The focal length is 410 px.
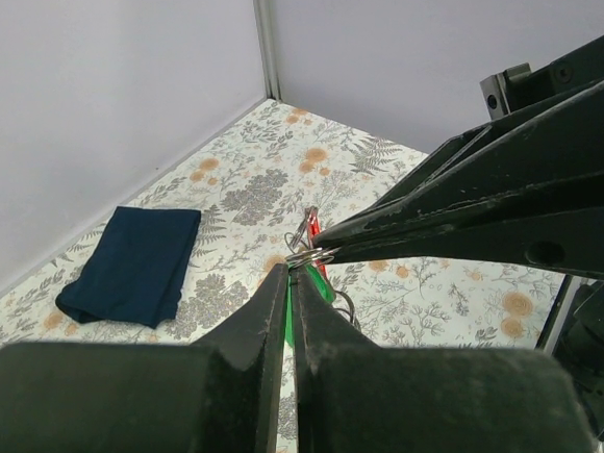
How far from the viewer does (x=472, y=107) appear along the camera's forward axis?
0.741m

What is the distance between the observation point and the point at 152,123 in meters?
0.778

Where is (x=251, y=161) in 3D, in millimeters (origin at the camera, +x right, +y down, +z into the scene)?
(-103, -132, 827)

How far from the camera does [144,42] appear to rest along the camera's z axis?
27.31 inches

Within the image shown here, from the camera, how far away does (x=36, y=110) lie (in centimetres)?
59.8

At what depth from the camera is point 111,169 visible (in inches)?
29.39

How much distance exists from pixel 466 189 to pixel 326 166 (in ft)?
2.262

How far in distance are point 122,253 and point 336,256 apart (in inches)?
22.83

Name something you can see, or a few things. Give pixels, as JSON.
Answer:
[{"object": "green-headed key", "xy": [320, 283]}]

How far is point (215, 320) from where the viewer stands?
591 millimetres

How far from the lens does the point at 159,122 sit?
2.597ft

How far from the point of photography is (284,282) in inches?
5.07

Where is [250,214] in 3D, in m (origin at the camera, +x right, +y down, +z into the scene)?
(-0.093, -0.023, 0.728)

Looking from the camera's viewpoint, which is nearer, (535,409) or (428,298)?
(535,409)

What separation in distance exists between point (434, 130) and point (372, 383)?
855mm

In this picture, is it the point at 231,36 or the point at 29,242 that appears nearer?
the point at 29,242

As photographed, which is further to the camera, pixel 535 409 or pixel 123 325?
pixel 123 325

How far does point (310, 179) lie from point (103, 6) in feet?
1.450
